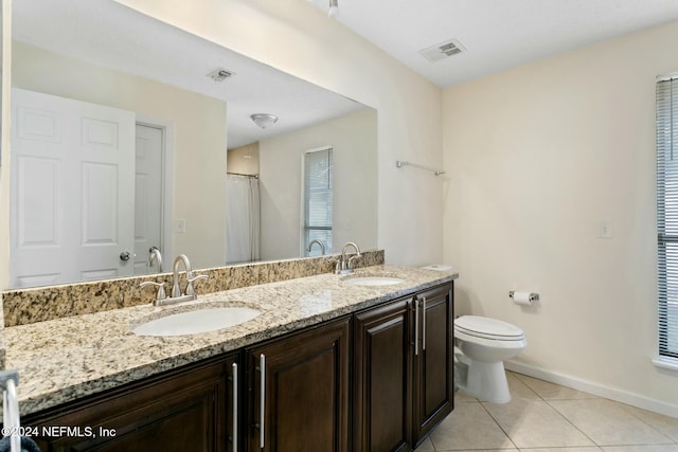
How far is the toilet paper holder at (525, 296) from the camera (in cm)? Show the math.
Edges: (508, 295), (539, 298)
Actual span ≈ 23.6 cm
Span in the image = √((539 − 508)² + (298 − 295)²) = 31 px
Focal length ≈ 340 px
Depth = focal length × actual span ÷ span in the image = 340 × 23.6 ÷ 31 = 258.8 cm
